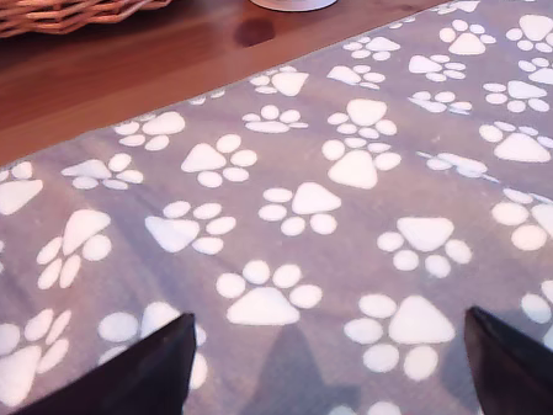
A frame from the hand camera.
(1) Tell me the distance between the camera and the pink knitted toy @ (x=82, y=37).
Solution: Not in this picture.
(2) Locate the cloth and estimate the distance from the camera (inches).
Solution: (x=399, y=189), 8.9 inches
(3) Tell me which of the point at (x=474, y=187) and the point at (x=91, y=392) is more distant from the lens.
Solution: The point at (x=474, y=187).
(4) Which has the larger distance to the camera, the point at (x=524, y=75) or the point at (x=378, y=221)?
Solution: The point at (x=524, y=75).
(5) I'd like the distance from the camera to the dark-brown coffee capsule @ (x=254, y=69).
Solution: Not in frame.
